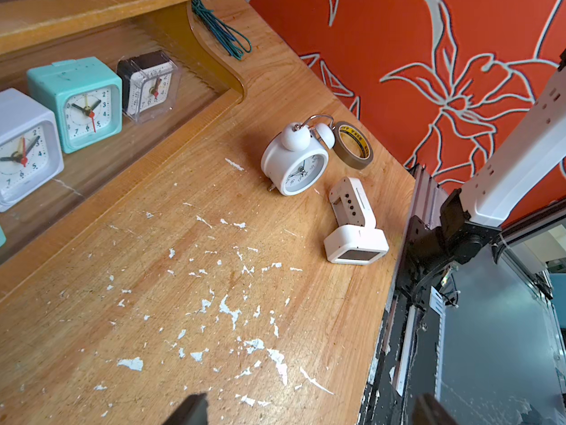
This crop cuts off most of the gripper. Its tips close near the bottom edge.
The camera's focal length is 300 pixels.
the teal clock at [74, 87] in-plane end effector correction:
left 0.186m; up 0.078m
